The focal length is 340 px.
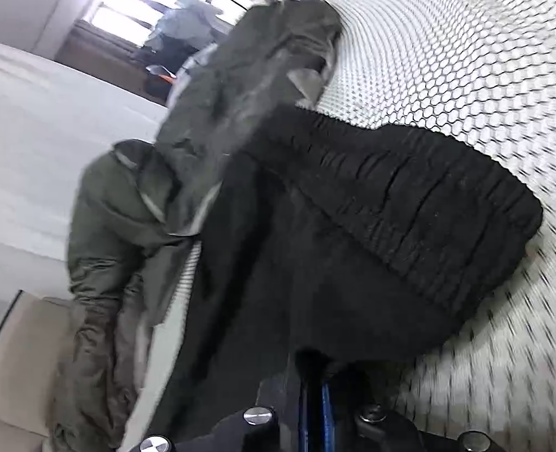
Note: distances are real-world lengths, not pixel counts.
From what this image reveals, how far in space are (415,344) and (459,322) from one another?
0.064ft

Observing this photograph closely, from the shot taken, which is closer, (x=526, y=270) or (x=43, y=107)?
(x=526, y=270)

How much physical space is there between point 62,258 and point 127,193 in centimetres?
170.7

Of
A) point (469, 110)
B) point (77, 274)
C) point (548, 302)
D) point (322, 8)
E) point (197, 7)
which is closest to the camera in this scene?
point (548, 302)

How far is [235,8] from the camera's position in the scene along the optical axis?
361.2 cm

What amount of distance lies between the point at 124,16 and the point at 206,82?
13.113ft

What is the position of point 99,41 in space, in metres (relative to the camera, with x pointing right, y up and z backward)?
(-2.313, 2.423, -3.332)

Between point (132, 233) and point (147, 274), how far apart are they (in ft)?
0.369

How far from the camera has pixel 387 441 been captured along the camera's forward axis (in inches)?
2.70

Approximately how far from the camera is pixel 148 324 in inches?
32.26

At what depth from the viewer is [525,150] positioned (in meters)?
0.128

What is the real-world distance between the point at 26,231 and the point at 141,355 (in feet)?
5.965

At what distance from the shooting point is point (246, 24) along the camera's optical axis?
87.7cm

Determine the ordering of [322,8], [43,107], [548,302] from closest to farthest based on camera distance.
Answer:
[548,302] → [322,8] → [43,107]

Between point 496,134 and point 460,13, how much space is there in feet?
0.547

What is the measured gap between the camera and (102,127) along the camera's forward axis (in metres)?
1.765

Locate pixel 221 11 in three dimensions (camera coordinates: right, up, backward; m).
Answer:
(-0.763, 2.723, -3.515)

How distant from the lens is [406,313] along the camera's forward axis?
0.388 feet

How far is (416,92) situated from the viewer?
23.5 cm

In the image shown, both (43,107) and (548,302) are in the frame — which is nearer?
(548,302)

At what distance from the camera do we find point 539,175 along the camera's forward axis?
0.383ft

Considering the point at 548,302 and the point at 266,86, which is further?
the point at 266,86

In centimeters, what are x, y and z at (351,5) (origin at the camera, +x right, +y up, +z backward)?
(14.1, 47.3, -57.8)
